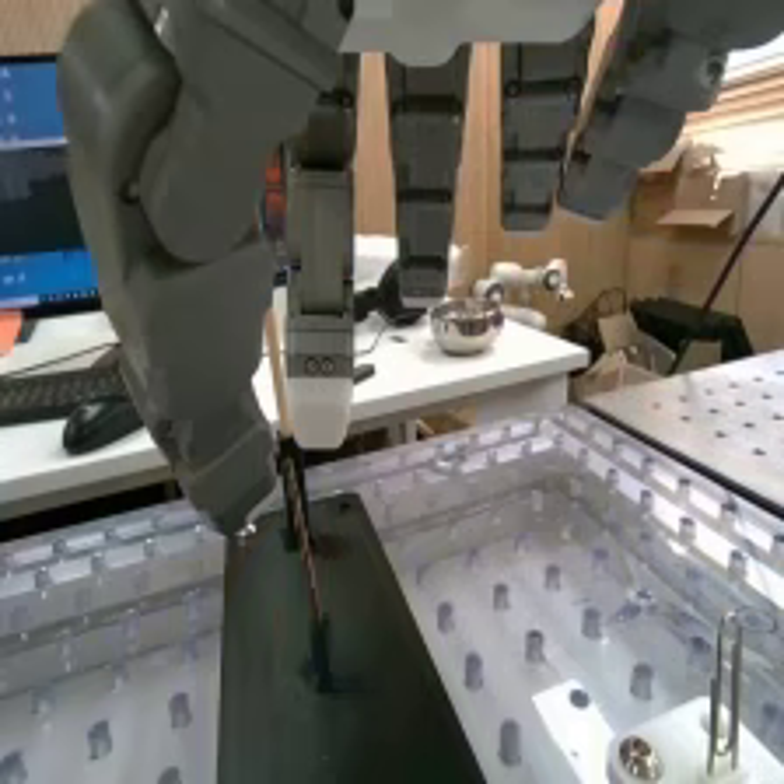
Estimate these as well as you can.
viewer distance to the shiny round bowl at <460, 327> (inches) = 28.4
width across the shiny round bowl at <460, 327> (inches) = 4.3
